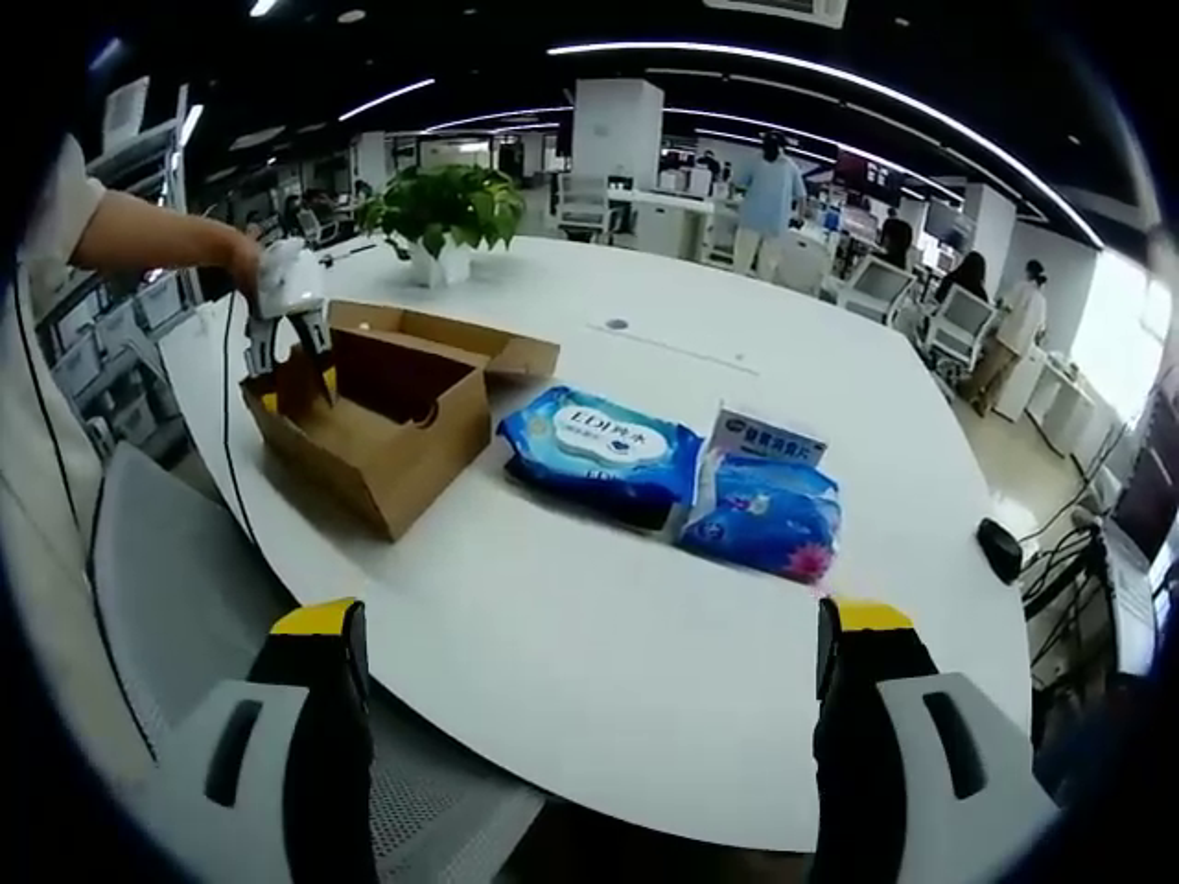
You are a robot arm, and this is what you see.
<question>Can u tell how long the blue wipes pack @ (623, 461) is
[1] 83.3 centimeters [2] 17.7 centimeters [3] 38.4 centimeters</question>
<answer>[2] 17.7 centimeters</answer>
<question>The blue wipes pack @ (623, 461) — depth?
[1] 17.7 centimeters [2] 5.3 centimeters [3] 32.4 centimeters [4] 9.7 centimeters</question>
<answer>[3] 32.4 centimeters</answer>
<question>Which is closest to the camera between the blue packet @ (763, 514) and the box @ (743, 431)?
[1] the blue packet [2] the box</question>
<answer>[1] the blue packet</answer>
